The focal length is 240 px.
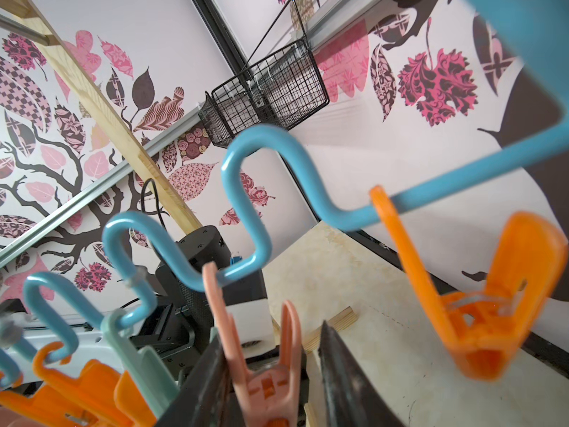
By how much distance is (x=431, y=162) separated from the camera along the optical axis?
325 millimetres

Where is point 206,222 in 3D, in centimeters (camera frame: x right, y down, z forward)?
(-23.9, 2.5, 71.4)

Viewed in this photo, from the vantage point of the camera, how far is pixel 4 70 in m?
0.485

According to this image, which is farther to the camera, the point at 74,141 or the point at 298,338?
the point at 74,141

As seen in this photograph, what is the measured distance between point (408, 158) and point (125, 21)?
0.680 m

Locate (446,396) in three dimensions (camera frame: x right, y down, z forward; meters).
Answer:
(0.200, 0.212, 0.314)

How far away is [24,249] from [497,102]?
917mm

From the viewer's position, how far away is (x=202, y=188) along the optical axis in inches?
26.99

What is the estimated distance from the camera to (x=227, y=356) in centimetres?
7.8

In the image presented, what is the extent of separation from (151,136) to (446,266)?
70.3 centimetres

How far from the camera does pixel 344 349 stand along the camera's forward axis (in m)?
0.082

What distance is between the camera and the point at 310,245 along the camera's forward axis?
69.8 cm

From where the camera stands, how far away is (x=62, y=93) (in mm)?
526

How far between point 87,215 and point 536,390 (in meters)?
0.874

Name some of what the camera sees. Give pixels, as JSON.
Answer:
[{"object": "pink clothespin", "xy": [262, 384]}]

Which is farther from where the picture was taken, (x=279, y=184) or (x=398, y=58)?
(x=279, y=184)

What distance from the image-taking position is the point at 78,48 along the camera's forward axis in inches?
20.32
